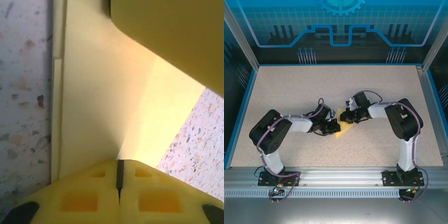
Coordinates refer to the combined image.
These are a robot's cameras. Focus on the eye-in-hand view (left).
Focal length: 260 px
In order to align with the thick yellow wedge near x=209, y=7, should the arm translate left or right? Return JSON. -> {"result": "right"}
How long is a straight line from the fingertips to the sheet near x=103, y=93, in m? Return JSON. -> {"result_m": 0.034}
